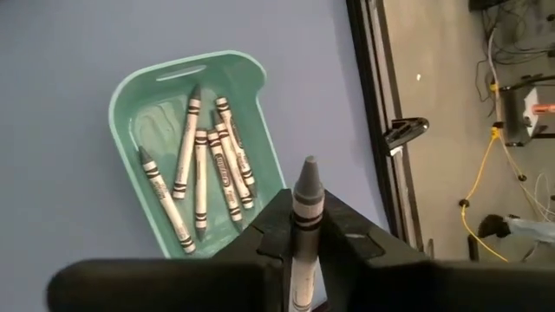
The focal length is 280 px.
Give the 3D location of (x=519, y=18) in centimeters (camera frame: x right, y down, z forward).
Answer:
(195.1, -109.8, 226.9)

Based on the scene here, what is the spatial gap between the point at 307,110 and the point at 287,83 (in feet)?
0.114

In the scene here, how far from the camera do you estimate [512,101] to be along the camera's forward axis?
94.99 inches

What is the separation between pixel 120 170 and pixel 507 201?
10.615 feet

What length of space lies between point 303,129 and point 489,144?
105.43 inches

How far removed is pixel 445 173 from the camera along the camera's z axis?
1982 mm

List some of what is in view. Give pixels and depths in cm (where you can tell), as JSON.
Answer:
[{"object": "teal tray", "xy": [131, 104]}, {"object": "grey crayon", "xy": [305, 220], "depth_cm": 8.4}]

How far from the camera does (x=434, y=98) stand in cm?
189.3

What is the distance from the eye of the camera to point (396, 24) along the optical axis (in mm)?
1681

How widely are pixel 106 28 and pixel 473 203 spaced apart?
265.1 centimetres

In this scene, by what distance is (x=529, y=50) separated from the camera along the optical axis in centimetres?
232.4

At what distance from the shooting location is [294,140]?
11.19 inches

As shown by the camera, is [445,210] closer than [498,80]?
Yes

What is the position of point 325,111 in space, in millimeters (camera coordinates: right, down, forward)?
(53, -47, 305)

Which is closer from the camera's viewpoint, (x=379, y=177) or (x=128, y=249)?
(x=128, y=249)

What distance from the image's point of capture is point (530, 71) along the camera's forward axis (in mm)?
2479

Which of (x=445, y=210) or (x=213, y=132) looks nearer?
(x=213, y=132)

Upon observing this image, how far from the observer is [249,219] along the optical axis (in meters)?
0.253
